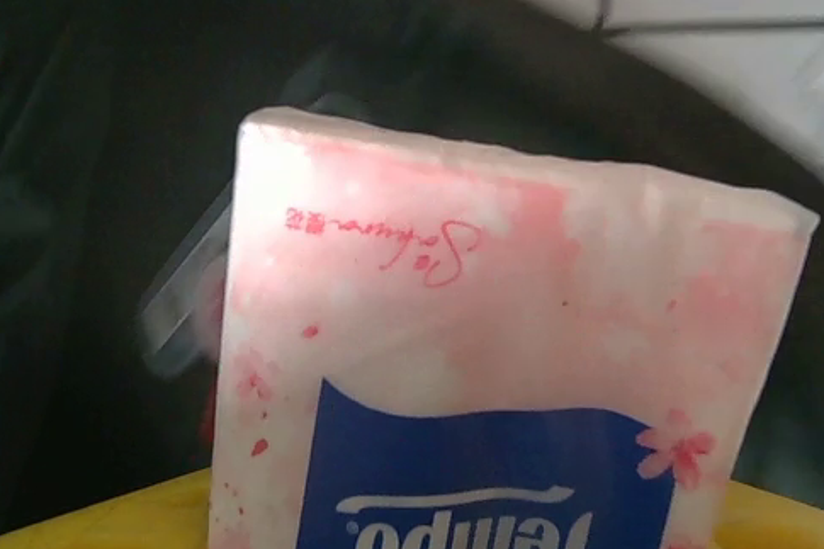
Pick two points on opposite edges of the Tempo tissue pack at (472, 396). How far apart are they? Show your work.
Actual span ≈ 4.9 cm
Endpoints: (217, 374), (747, 421)
Apparent span = √((747 - 217)² + (421 - 374)²) = 532 px
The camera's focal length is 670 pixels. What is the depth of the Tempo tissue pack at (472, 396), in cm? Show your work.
Distance = focal length × actual span / apparent span = 670 × 4.9 / 532 = 6.2 cm
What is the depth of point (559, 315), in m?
0.06
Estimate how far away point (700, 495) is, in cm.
6.1
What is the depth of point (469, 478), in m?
0.06
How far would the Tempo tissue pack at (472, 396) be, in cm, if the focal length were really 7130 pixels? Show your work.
Distance = focal length × actual span / apparent span = 7130 × 4.9 / 532 = 65.7 cm
